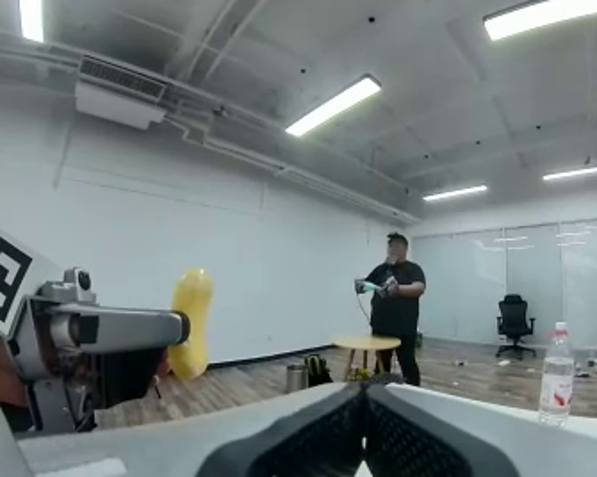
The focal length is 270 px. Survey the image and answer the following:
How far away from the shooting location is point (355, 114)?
3795 mm

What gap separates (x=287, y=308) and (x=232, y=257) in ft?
3.79

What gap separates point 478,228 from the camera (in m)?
4.70

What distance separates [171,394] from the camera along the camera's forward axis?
8.130 ft

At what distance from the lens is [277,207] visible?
423.5 cm

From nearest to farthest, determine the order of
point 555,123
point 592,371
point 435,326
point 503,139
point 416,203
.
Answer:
point 592,371, point 555,123, point 503,139, point 435,326, point 416,203

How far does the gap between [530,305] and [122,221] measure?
6.38m

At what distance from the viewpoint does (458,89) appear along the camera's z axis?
2.83 metres

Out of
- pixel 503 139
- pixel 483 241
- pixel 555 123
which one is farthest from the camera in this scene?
pixel 483 241

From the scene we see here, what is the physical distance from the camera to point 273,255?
4.12 m

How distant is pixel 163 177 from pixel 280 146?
1.69 m

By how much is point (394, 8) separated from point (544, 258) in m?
4.65

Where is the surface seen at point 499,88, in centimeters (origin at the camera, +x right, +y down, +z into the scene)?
(244.2, -201.8, 258.8)

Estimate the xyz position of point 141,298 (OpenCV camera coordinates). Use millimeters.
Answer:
(-1865, 666, 3068)

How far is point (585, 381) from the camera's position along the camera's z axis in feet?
5.52

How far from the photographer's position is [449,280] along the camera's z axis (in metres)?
5.02

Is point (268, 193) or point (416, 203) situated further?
point (416, 203)

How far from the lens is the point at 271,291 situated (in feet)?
13.21

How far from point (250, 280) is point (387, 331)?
223.4cm

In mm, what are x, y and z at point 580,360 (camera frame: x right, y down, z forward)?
(3890, 1745, 2261)

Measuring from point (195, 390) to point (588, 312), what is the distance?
592.4 centimetres

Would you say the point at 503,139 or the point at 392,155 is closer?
the point at 503,139
